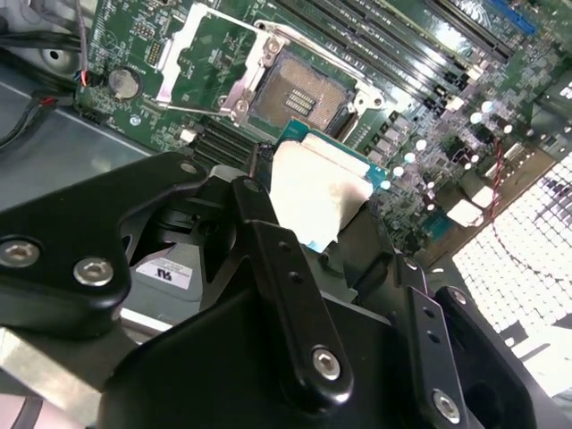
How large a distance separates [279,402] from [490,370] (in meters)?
0.07

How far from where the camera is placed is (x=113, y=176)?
0.09m

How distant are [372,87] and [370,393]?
216 millimetres

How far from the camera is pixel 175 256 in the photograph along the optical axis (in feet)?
0.70

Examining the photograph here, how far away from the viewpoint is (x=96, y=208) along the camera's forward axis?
0.249 feet

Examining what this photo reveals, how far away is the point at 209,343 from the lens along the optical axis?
65 millimetres

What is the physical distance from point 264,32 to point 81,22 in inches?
4.57

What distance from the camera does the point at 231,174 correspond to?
127 mm

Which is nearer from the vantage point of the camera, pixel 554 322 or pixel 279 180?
pixel 279 180

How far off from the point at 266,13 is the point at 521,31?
0.16 metres

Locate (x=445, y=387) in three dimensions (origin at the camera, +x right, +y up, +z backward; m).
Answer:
(0.033, -0.037, -0.073)

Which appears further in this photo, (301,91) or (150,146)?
(150,146)

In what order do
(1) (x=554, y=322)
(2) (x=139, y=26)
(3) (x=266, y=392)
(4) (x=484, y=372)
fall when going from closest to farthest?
(3) (x=266, y=392)
(4) (x=484, y=372)
(1) (x=554, y=322)
(2) (x=139, y=26)

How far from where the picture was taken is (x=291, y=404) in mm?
60

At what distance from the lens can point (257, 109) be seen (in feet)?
0.83

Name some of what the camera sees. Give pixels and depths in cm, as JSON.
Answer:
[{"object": "cover", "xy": [176, 54], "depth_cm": 19.0}]

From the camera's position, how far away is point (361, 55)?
23.2cm

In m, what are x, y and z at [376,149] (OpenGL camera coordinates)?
(0.070, 0.047, -0.269)
